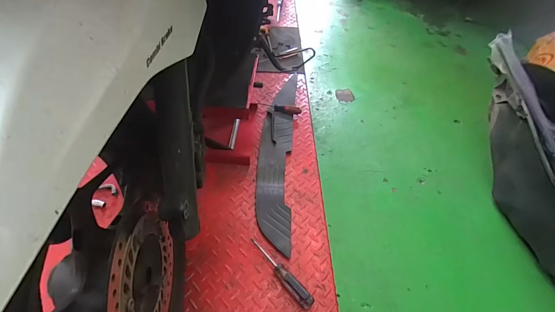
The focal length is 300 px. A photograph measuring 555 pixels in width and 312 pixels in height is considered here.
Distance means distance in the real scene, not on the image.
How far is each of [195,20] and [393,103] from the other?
111.6 cm

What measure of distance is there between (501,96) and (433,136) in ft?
0.828

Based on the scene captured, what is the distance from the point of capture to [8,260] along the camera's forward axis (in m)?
0.143

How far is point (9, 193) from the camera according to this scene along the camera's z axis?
5.64 inches

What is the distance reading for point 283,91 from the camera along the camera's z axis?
3.373ft

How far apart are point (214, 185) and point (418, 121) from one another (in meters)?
0.877

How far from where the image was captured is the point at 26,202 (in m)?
0.150

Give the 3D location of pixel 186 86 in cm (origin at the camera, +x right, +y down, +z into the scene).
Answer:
(-10.9, -8.3, 36.0)

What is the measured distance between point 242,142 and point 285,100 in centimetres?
23.9

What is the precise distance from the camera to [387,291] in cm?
78.9

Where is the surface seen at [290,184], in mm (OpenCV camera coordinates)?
(34, 76, 789)

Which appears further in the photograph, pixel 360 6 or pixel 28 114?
pixel 360 6

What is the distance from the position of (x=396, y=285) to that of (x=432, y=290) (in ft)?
0.296

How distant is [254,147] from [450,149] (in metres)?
0.698

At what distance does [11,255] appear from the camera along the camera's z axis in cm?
14.4

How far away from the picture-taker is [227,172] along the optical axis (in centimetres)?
80.8

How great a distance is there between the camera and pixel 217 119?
0.931m

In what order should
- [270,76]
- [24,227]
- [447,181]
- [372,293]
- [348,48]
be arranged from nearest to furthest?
1. [24,227]
2. [372,293]
3. [447,181]
4. [270,76]
5. [348,48]

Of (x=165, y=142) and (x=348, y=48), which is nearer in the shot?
(x=165, y=142)

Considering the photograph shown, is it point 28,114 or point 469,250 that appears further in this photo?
point 469,250

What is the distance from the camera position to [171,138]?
364mm

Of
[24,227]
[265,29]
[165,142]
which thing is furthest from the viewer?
[265,29]

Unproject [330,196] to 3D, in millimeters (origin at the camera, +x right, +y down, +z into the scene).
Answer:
(167, 126, 936)
